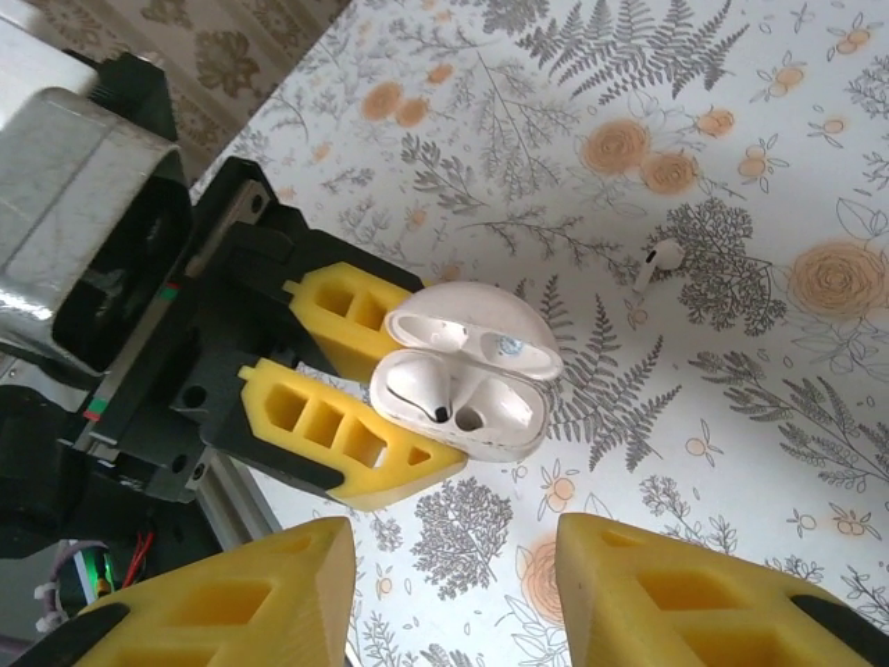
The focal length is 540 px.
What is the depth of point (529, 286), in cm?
32.8
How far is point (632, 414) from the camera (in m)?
0.275
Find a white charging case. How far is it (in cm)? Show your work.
Pixel: (497, 348)
Edges: (447, 442), (489, 285)
Apparent span = √((489 - 447)² + (442 - 285)²) = 163 px
Real span ≈ 4.3 cm
Distance = focal length · real span / apparent span = 540 · 4.3 / 163 = 14.2 cm
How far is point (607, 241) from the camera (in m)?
0.316
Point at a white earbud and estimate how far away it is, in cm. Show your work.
Pixel: (668, 256)
Edges: (638, 275), (681, 246)
Apparent span = √((681 - 638)² + (275 - 246)²) = 52 px
Real span ≈ 2.7 cm
Distance = focal length · real span / apparent span = 540 · 2.7 / 52 = 28.0 cm
